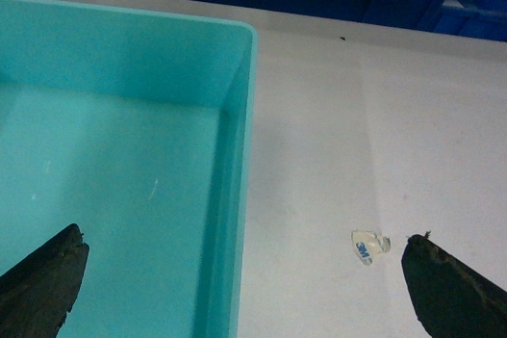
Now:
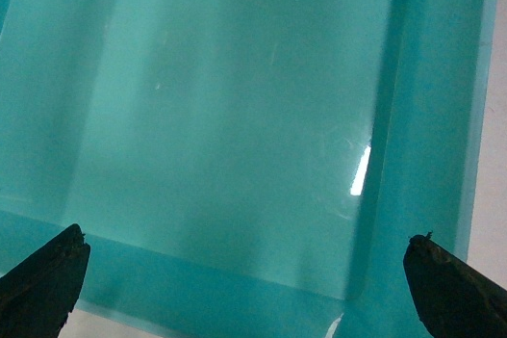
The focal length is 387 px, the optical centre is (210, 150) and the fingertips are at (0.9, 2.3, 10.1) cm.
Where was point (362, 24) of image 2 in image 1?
[199, 154]
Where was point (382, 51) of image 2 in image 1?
[212, 173]
